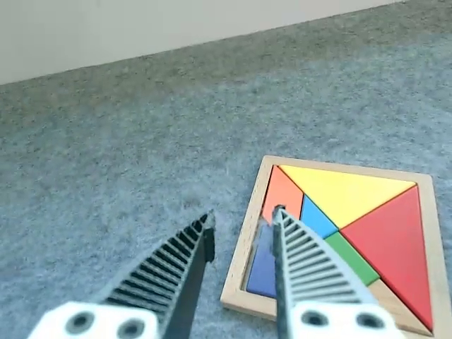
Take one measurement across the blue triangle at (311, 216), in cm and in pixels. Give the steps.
True size ≈ 2.6 cm
Edges: (302, 206), (329, 235)
Size in pixels = sqrt((329 - 302)^2 + (235 - 206)^2) = 40 px
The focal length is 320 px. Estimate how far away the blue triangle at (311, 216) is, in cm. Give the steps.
Distance from the camera = focal length * true size / size in pixels = 320 * 2.6 / 40 = 20.8 cm
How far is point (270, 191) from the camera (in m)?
0.23
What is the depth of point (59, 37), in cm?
39.4
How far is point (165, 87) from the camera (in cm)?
36.7
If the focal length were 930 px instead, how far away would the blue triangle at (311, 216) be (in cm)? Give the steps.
Distance from the camera = focal length * true size / size in pixels = 930 * 2.6 / 40 = 60.5 cm
